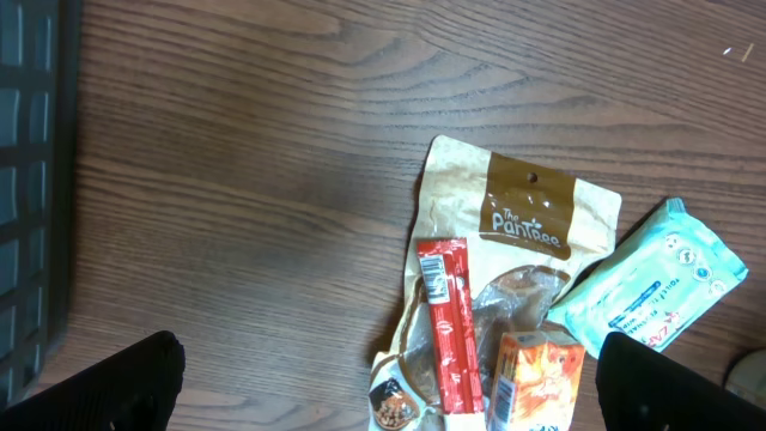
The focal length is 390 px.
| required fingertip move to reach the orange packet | 9.9 cm right, 13.8 cm down, 10.6 cm forward |
